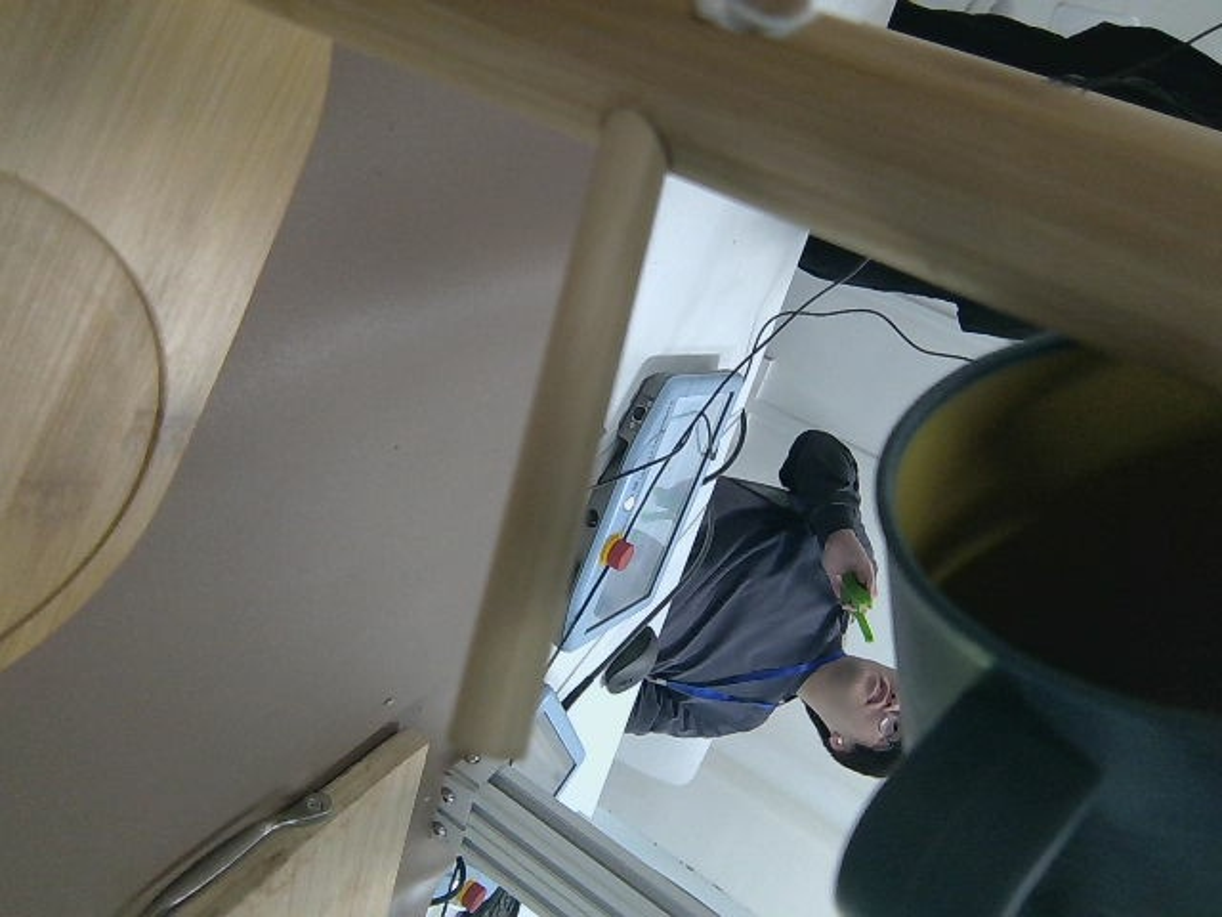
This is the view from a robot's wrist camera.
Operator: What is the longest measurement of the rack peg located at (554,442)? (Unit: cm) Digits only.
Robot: 8.5
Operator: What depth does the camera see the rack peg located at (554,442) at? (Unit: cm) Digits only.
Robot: 11.1
